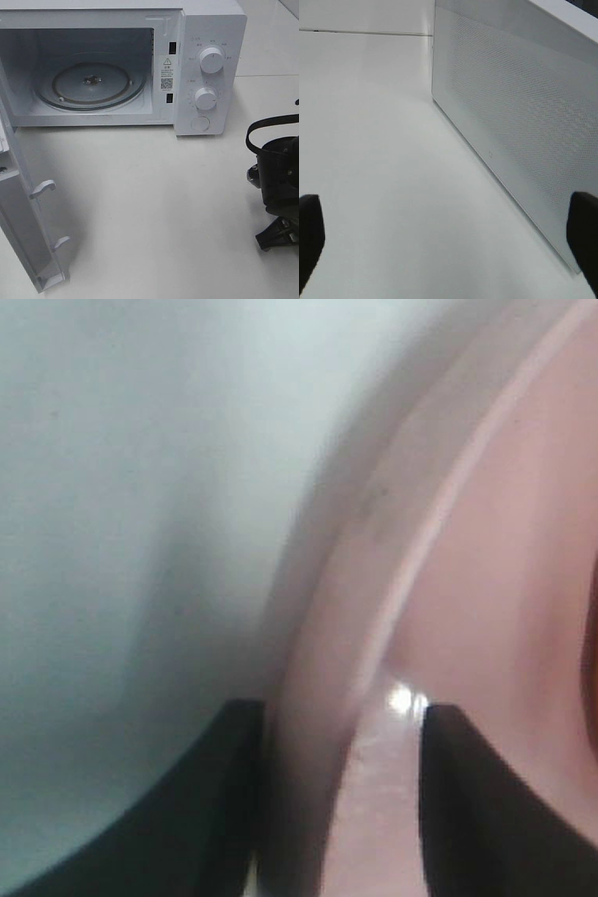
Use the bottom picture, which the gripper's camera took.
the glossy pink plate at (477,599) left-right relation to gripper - right
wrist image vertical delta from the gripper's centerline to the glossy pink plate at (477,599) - up by 12 mm
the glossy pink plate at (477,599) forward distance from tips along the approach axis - 33 mm
